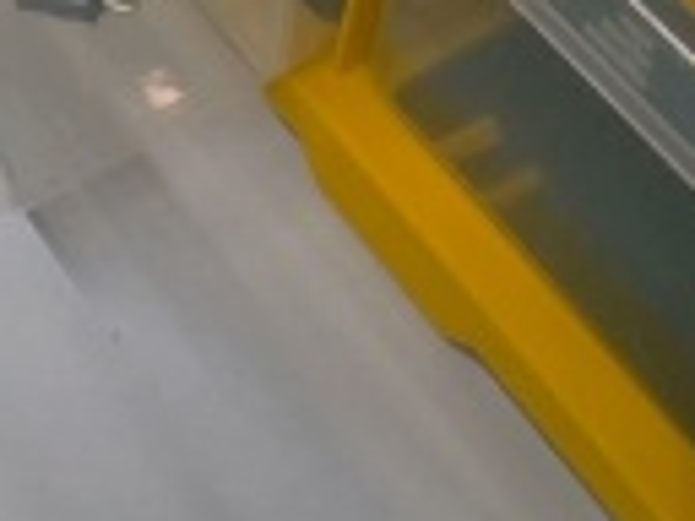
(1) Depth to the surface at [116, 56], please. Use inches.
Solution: 8.5 inches
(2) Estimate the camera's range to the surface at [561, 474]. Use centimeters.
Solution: 25.3 centimeters
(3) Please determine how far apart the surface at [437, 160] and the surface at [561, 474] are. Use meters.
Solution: 0.071 meters
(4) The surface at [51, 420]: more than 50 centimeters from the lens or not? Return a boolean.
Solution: false
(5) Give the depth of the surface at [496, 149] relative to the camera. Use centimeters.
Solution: 24.1 centimeters
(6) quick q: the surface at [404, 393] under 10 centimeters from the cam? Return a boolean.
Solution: false
